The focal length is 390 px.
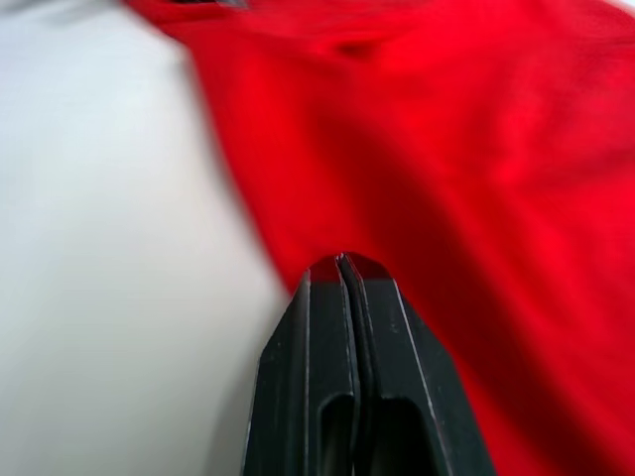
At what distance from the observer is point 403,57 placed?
168mm

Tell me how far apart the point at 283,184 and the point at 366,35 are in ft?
0.32

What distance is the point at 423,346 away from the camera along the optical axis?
0.06 metres

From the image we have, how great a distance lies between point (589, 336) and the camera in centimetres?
8.7

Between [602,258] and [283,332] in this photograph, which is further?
[602,258]

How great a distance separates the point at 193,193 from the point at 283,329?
0.203ft

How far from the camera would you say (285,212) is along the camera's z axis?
10.9 centimetres

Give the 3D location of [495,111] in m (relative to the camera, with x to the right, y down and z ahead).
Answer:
(0.064, -0.045, 0.140)

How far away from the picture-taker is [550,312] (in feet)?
0.29

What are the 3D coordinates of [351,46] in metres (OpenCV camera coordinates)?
(0.015, -0.081, 0.166)

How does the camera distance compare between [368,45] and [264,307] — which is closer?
[264,307]

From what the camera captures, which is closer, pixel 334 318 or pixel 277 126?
pixel 334 318

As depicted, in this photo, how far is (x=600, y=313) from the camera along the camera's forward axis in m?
0.09

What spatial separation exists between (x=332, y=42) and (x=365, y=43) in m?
0.02

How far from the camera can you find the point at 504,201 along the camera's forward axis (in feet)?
0.35

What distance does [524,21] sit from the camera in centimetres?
19.8

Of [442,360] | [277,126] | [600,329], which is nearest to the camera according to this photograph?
[442,360]

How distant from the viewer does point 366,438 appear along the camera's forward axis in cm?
5.7

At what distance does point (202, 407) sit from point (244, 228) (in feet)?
0.15

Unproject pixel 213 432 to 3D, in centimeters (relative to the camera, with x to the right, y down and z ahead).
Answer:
(-2.1, 4.0, 7.7)

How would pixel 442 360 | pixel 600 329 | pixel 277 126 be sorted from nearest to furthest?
pixel 442 360 < pixel 600 329 < pixel 277 126

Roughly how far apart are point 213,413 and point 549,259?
89 mm

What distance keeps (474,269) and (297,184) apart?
5.4 cm
